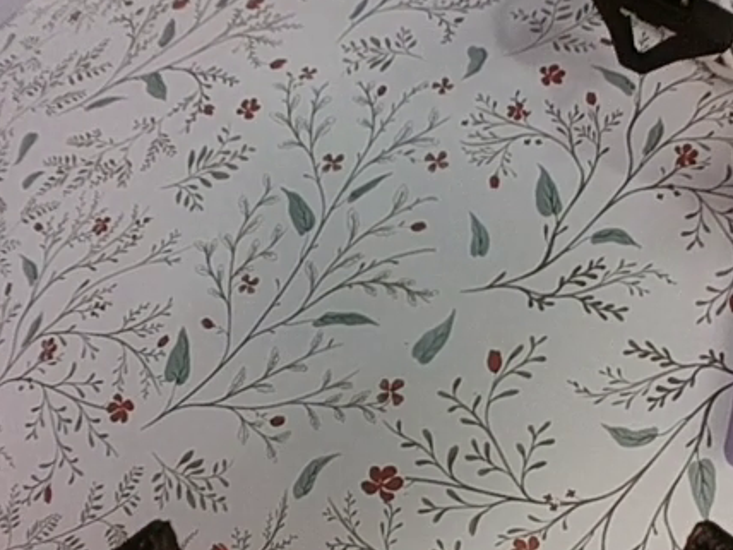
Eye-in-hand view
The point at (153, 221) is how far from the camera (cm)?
36.2 cm
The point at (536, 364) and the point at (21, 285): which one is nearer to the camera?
the point at (536, 364)
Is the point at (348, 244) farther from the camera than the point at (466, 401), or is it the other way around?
the point at (348, 244)
